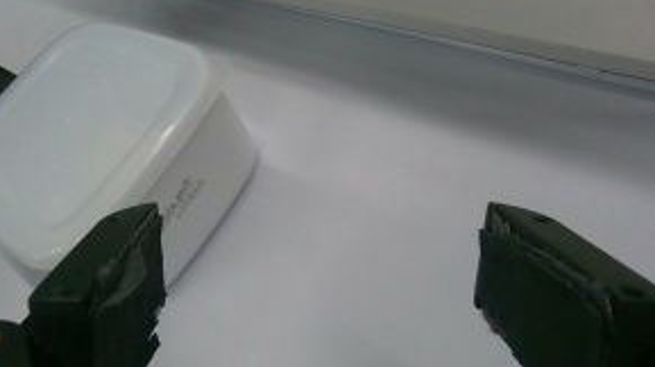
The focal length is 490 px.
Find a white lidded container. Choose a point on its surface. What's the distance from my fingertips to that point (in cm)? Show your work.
Where the fingertips would meet: at (316, 236), depth ~ 11.2 cm
White lidded container: at (94, 141), depth ~ 20.4 cm
Ahead = object depth - fingertip depth = 20.4 - 11.2 = 9.2 cm
Right of the fingertips ~ -8.5 cm
Down from the fingertips ~ -3.4 cm
Distance = sqrt(ahead**2 + right**2 + down**2) = sqrt(9.2**2 + (-8.5)**2 + (-3.4)**2) = 13.0 cm
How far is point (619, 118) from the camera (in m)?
0.193
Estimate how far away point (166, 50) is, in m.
0.216
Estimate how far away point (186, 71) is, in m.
0.203
